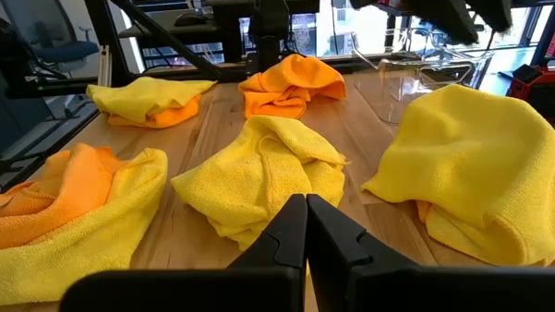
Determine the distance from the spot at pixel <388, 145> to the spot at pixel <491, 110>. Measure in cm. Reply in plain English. The distance separating the spot at pixel <388, 145> and the spot at pixel <491, 110> is roughly 15.2cm.
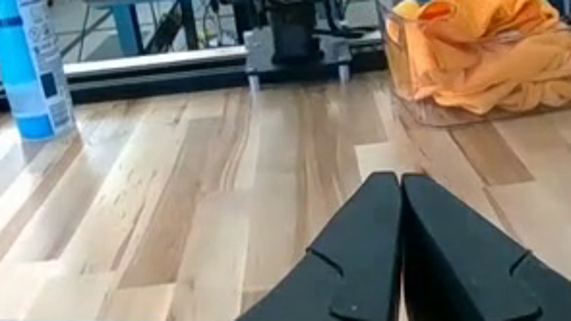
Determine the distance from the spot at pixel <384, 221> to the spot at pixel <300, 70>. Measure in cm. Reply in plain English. The distance separating the spot at pixel <384, 221> and the spot at pixel <300, 70> is roughly 67.1cm.
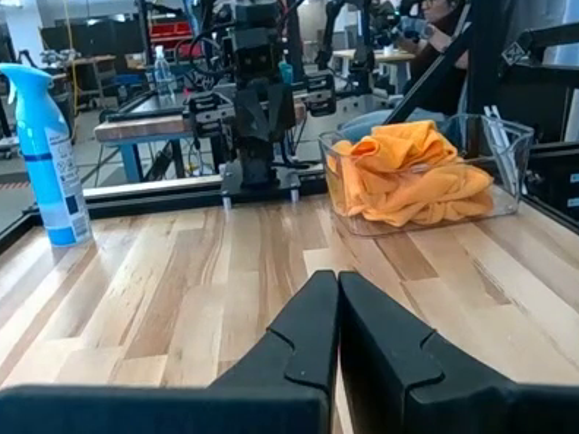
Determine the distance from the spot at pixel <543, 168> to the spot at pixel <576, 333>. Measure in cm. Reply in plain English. The distance separating the spot at pixel <543, 168> and the spot at pixel <576, 333> is roughly 45.8cm.
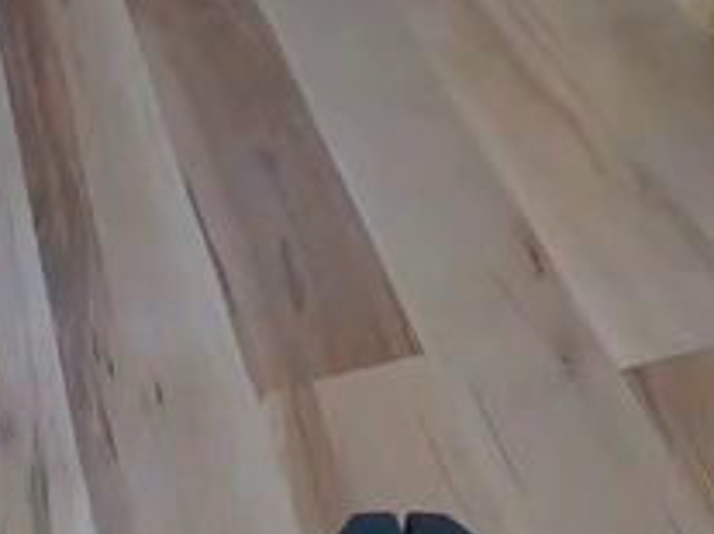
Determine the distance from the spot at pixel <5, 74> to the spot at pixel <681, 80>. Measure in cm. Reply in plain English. The distance separating the spot at pixel <5, 74> and the spot at pixel <681, 80> is roughly 21.6cm.
